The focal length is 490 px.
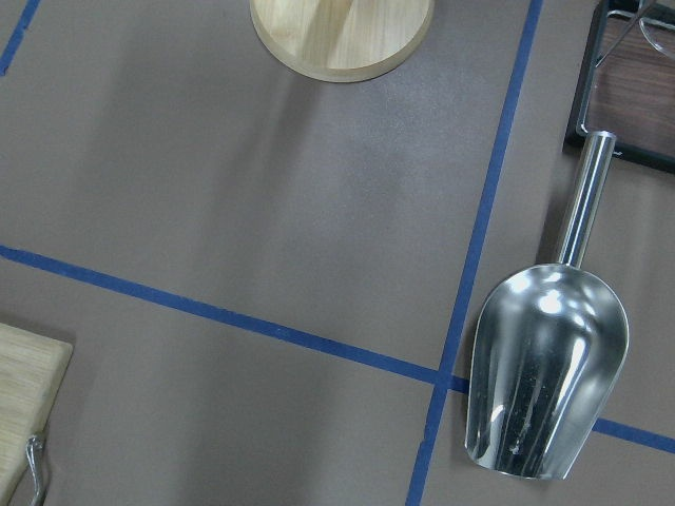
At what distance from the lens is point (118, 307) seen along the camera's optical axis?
35.4 centimetres

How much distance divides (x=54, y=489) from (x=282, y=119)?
31.0cm

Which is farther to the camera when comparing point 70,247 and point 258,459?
point 70,247

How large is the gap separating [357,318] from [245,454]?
0.122 meters

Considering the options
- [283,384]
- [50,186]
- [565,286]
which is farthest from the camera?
[50,186]

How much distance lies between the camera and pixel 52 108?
381 mm

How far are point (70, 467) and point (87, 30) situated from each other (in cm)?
33.4

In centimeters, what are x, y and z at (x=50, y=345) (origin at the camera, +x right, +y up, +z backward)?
(-19.9, -6.5, -33.6)

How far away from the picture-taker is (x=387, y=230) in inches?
14.48

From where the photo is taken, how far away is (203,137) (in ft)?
1.243

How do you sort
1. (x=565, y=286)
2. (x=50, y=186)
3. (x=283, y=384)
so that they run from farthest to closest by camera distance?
(x=50, y=186), (x=283, y=384), (x=565, y=286)

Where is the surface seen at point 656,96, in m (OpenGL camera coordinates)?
(0.249, 0.122, -0.381)

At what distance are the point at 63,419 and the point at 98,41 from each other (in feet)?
0.955

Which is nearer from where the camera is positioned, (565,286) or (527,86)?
(565,286)

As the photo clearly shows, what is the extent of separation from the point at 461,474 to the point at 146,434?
0.220m

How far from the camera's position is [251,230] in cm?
36.6

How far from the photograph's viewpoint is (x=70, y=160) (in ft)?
1.225

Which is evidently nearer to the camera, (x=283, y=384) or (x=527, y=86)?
(x=283, y=384)

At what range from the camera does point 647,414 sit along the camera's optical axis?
346 mm

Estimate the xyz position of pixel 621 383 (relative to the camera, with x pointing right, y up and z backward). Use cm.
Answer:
(20.3, -9.5, -35.0)

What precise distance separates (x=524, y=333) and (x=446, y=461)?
10.4 centimetres

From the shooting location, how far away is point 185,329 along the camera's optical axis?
352 millimetres

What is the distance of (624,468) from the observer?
340 mm
